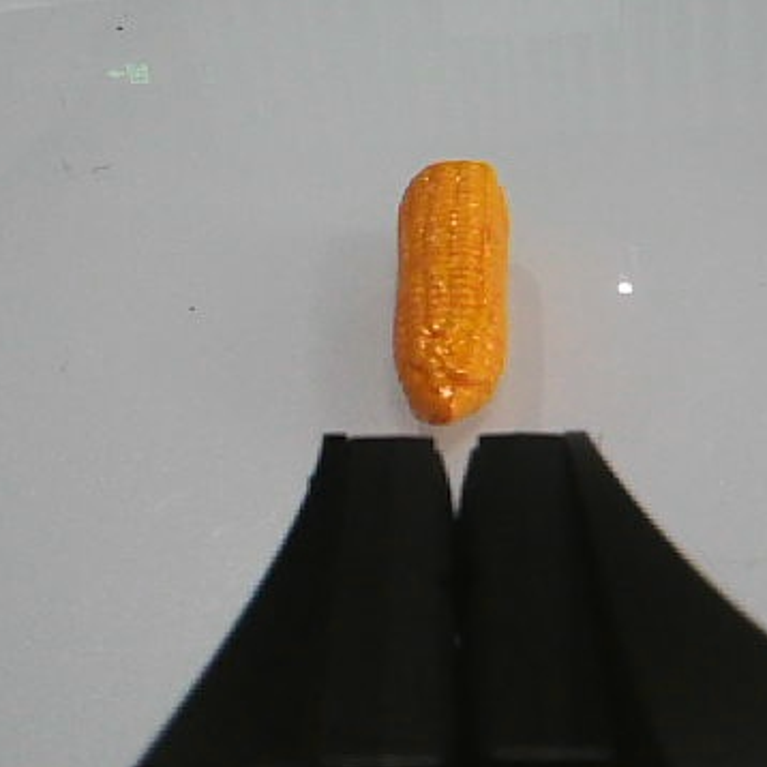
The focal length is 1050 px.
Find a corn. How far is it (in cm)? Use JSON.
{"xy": [453, 213], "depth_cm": 40.0}
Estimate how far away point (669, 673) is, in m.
0.075
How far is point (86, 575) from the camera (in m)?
0.324
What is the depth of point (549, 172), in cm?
50.6
